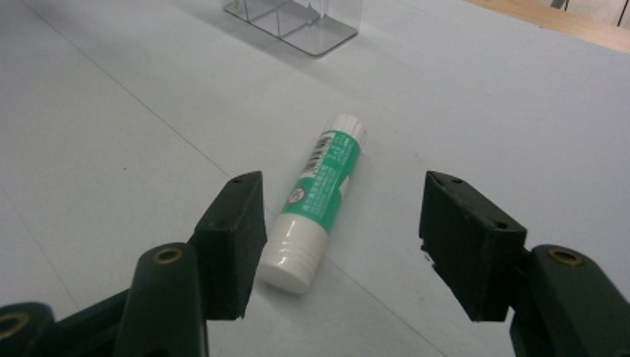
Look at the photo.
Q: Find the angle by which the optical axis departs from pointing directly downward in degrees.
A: 37
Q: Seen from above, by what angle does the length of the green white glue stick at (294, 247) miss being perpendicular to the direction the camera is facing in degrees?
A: 68
